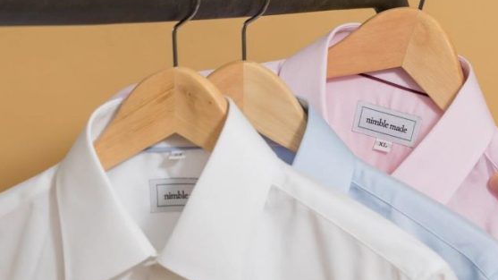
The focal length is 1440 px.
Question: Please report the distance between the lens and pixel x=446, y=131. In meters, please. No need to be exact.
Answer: 1.31 m

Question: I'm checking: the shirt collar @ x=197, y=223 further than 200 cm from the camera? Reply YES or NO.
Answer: NO

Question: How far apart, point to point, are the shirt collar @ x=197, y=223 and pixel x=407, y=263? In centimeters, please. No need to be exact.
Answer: 17 cm

